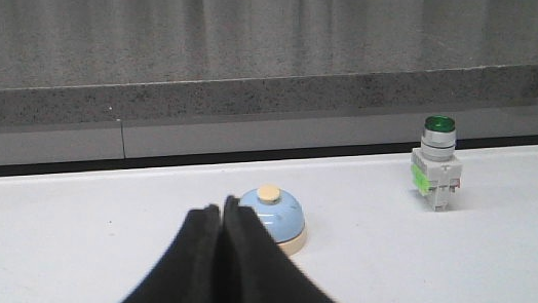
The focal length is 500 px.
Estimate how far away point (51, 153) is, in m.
0.534
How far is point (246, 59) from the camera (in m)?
0.567
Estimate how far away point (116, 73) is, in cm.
53.0
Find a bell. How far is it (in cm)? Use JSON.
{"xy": [276, 219], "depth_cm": 39.8}
